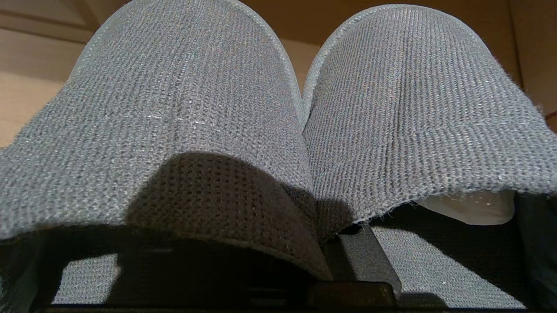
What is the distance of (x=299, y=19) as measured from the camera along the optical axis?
80.9 cm

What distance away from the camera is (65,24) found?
0.718m

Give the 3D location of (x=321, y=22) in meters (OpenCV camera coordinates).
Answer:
(0.121, -0.390, 0.811)

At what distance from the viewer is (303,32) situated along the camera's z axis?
31.47 inches

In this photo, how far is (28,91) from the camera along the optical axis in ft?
2.246

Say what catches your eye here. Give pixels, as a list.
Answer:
- slippers (278,109)

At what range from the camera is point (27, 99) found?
2.225ft

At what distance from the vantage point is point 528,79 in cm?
80.8

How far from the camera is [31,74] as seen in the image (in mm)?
698

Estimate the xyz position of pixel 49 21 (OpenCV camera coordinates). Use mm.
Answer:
(-591, -348, 713)

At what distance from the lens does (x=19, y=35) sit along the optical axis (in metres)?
0.729
